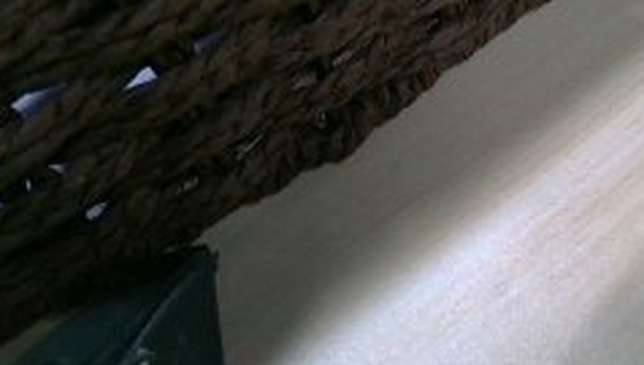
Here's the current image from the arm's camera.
### How far away does point (1,347) sit from the point where this was shot?
9.1 centimeters

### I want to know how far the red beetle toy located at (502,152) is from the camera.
not in the image

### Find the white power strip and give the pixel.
not visible

### Compute the norm of the vector from the woven basket wall located at (104,87) to point (537,301).
7.4 centimeters

